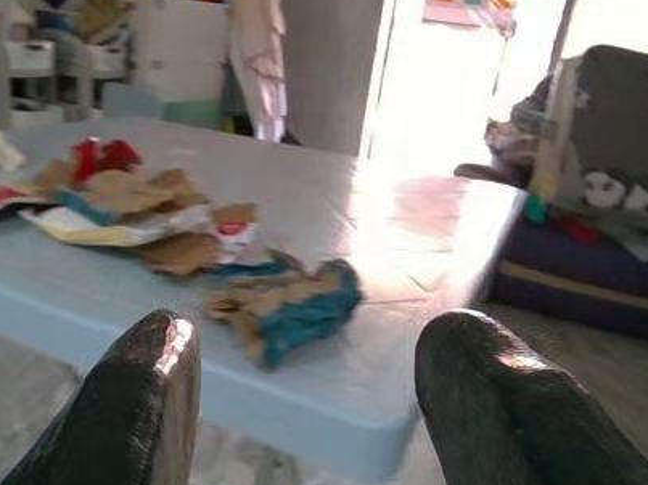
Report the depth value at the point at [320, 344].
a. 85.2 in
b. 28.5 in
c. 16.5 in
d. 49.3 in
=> c
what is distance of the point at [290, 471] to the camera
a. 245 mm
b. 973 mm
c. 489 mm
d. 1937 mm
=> b
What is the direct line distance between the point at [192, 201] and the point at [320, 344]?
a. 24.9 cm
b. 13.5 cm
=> a
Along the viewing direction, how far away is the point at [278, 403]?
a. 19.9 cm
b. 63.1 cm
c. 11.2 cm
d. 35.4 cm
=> d
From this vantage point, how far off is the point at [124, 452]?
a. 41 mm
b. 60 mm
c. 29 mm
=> b
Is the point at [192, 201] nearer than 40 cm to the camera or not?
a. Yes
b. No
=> b
